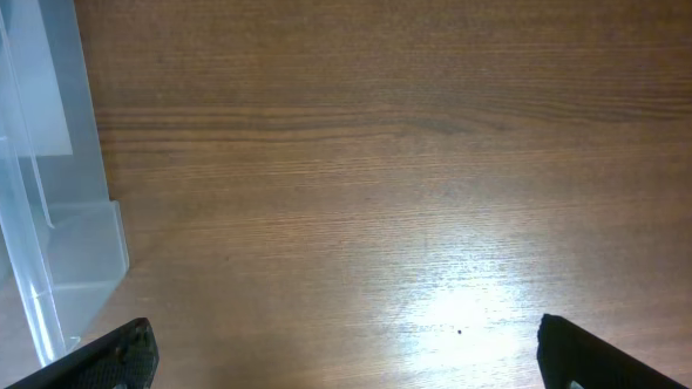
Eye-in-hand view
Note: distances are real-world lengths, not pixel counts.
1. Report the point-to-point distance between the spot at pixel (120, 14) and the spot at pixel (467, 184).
Around 31.6 centimeters.
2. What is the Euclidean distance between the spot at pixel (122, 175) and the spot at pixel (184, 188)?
Around 5.0 centimeters.
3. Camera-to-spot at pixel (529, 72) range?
Around 33.5 centimeters.
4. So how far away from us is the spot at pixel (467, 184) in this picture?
Around 35.0 centimeters.
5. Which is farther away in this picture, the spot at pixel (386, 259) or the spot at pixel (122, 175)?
The spot at pixel (386, 259).
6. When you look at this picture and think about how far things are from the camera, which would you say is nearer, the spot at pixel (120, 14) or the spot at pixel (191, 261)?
The spot at pixel (120, 14).
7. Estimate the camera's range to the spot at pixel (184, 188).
Around 31.8 centimeters.
